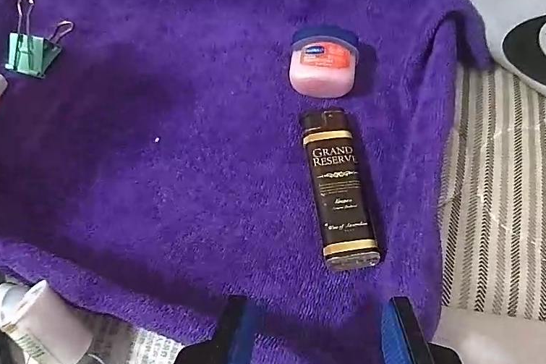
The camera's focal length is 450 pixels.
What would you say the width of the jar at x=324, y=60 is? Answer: Around 34mm
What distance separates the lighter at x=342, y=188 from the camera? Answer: Around 193mm
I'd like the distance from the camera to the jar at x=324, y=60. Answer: Around 217mm
